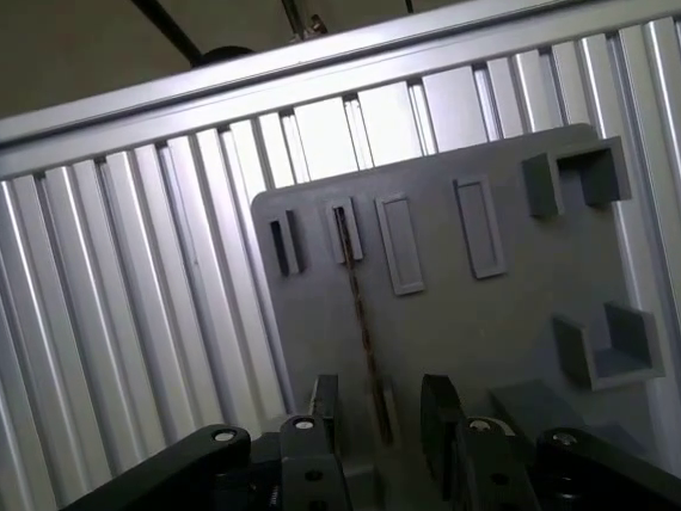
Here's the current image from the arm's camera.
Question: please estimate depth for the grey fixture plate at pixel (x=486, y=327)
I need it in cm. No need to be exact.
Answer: 28cm.

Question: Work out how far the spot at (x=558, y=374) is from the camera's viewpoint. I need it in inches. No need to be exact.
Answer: 11in.

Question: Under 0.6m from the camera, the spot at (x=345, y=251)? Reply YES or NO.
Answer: YES.

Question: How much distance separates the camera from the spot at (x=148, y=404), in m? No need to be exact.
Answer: 0.30m.

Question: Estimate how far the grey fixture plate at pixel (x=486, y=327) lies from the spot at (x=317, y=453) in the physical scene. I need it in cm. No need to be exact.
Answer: 20cm.

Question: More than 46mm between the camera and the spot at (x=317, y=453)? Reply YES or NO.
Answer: YES.

